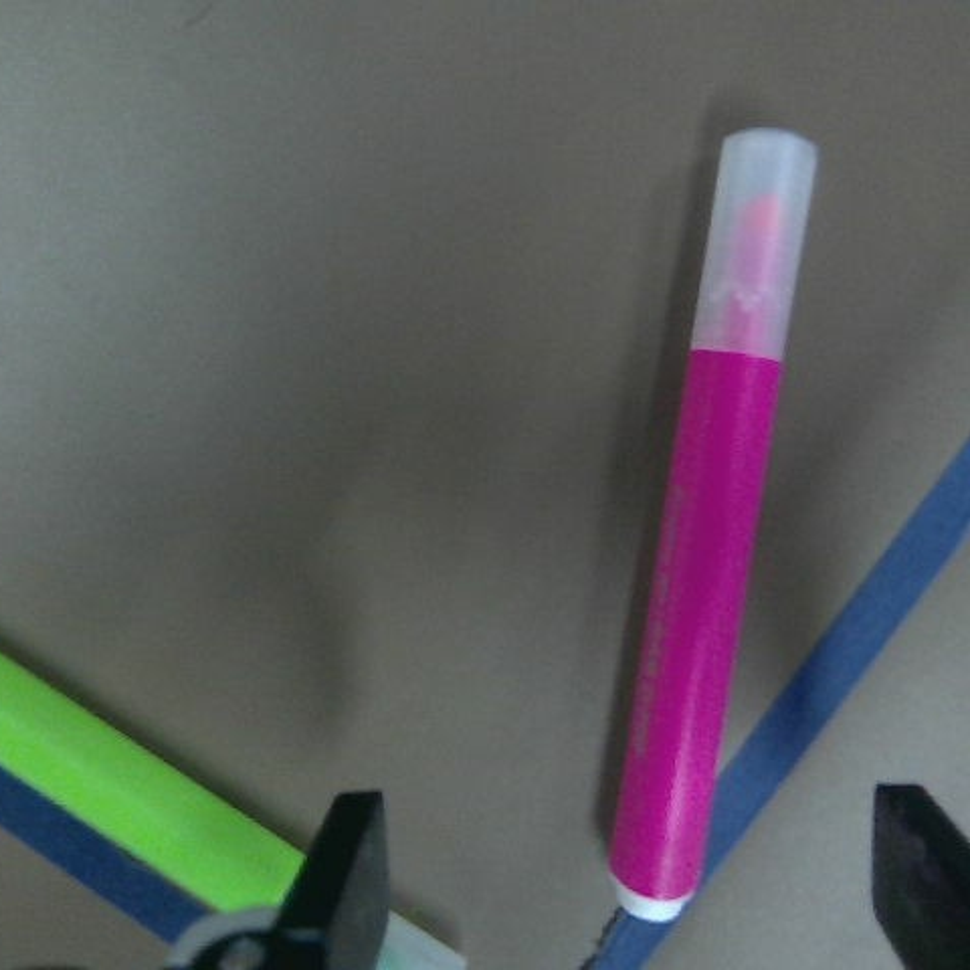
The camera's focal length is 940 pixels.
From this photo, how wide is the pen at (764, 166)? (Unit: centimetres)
1.5 cm
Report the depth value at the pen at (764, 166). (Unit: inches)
6.1 in
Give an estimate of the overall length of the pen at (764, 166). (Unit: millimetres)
134 mm
